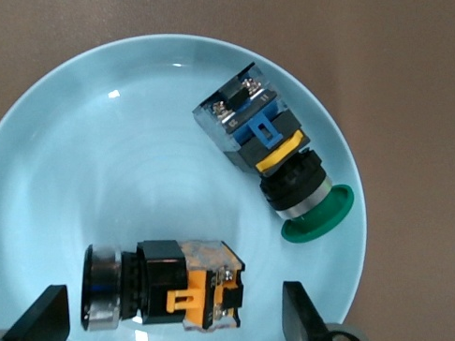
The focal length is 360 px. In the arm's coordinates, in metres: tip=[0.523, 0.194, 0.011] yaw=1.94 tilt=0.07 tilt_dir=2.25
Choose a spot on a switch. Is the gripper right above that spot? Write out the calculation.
Switch: pixel (164, 286)
Going straight down, the gripper lands at: (177, 291)
Gap right in the image ≈ -0.005 m
Gap up in the image ≈ 0.008 m
Image right, in the arm's axes = (cos(yaw), sin(yaw)) = (cos(1.94), sin(1.94)) = (-0.361, 0.933)
Image up, in the arm's axes = (-sin(yaw), cos(yaw)) = (-0.933, -0.361)
Move = gap right × image right + gap up × image up = -0.005 × (-0.361, 0.933) + 0.008 × (-0.933, -0.361) = (-0.006, -0.008) m
New position = tip + move = (0.523, 0.194) + (-0.006, -0.008) = (0.517, 0.186) m
Distance to move = √((-0.006)² + (-0.008)²) = 0.010 m
Lined up (within 0.02 m)? 0.010 < 0.02, so yes
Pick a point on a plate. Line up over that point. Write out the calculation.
Plate: pixel (56, 170)
Going straight down, the gripper lands at: (177, 291)
Gap right in the image ≈ -0.057 m
Gap up in the image ≈ 0.055 m
Image right, in the arm's axes = (cos(yaw), sin(yaw)) = (cos(1.94), sin(1.94)) = (-0.361, 0.933)
Image up, in the arm's axes = (-sin(yaw), cos(yaw)) = (-0.933, -0.361)
Move = gap right × image right + gap up × image up = -0.057 × (-0.361, 0.933) + 0.055 × (-0.933, -0.361) = (-0.031, -0.073) m
New position = tip + move = (0.523, 0.194) + (-0.031, -0.073) = (0.492, 0.121) m
Distance to move = √((-0.031)² + (-0.073)²) = 0.079 m
Lined up already (within 0.02 m)? 0.079 ≥ 0.02, so no
